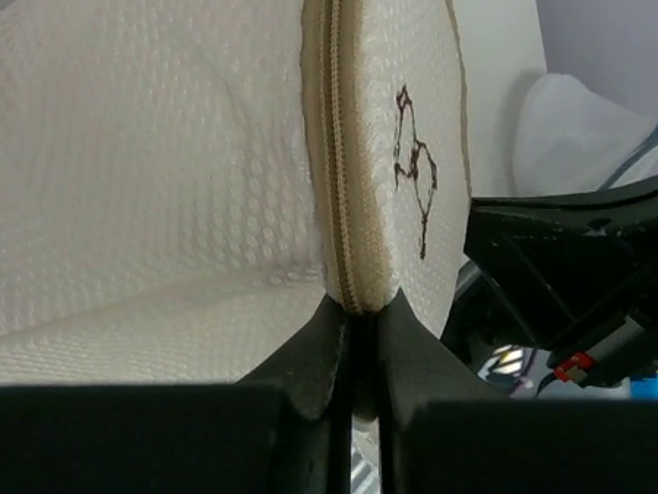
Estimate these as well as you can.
> What's the depth of the spot at pixel (x=168, y=303) in this frame? I need it in mm. No need to be exact.
161 millimetres
> So how far is the spot at pixel (x=531, y=67) from the spot at pixel (x=642, y=5)? I need it in mm. No need to be exact.
145 millimetres
> checking depth order, the spot at pixel (x=164, y=6) or the spot at pixel (x=642, y=5) nearer the camera?
the spot at pixel (x=164, y=6)
